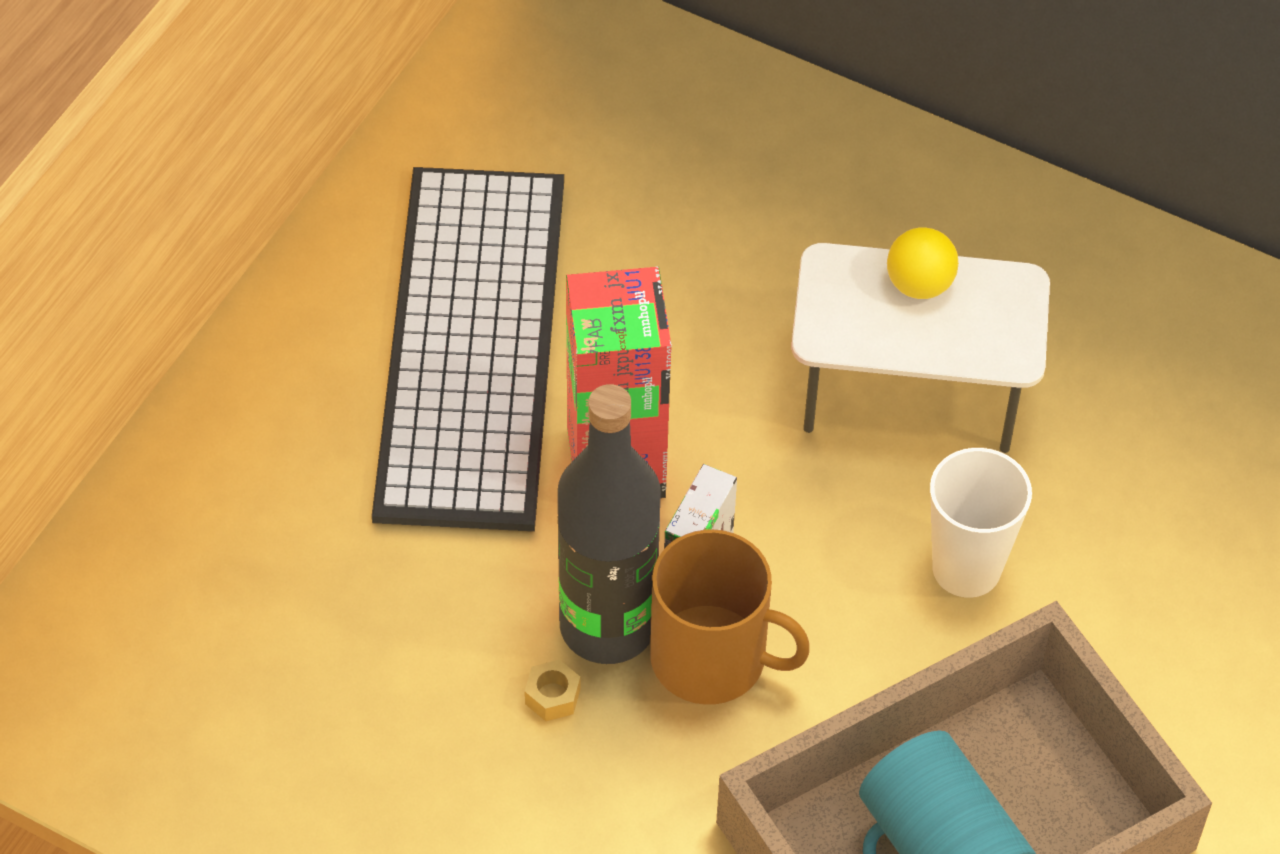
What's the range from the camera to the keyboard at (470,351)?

~2.64 meters

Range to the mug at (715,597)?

~2.51 meters

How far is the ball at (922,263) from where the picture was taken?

~2.52 meters

